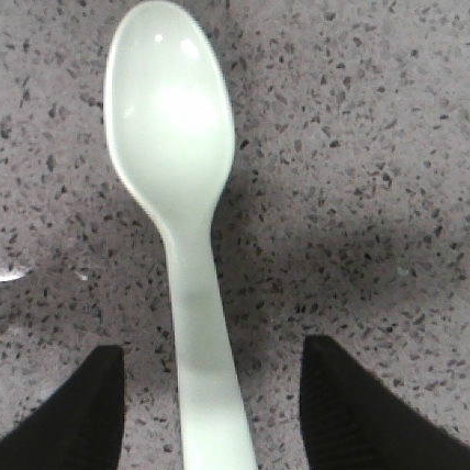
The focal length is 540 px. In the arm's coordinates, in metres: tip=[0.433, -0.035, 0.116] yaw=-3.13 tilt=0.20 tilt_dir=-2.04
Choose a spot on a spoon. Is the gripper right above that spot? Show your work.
Spoon: at (174, 122)
Spot straight below the gripper: (201, 334)
Offset right in the picture ≈ -0.007 m
Offset up in the picture ≈ 0.056 m
Picture right, in the arm's axes = (cos(yaw), sin(yaw)) = (cos(-3.13), sin(-3.13)) = (-1.000, -0.012)
Picture up, in the arm's axes = (-sin(yaw), cos(yaw)) = (0.012, -1.000)
Move = offset right × picture right + offset up × picture up = -0.007 × (-1.000, -0.012) + 0.056 × (0.012, -1.000) = (0.008, -0.056) m
New position = tip + move = (0.433, -0.035) + (0.008, -0.056) = (0.441, -0.091) m
Distance to move = √(0.008² + (-0.056)²) = 0.057 m
Lined up (within 0.02 m)? 0.057 ≥ 0.02, so no
